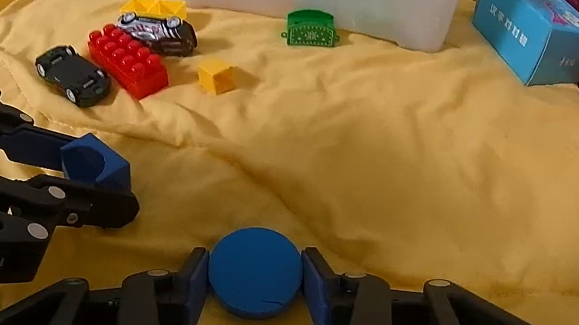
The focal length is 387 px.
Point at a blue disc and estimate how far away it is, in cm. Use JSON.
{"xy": [254, 273], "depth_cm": 13.7}
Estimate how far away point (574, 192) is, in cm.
18.0
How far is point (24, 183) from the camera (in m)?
0.117
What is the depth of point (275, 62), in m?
0.265
